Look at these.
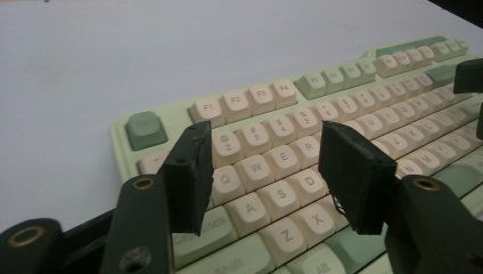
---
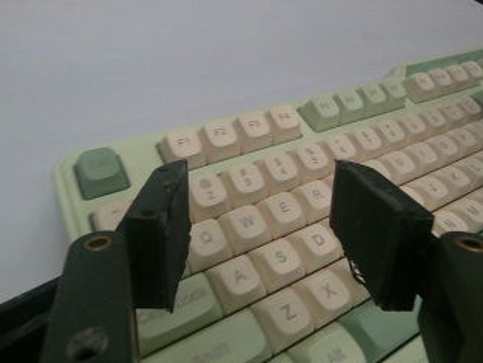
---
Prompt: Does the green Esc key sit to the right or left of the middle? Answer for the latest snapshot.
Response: left

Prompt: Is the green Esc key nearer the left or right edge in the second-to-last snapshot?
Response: left

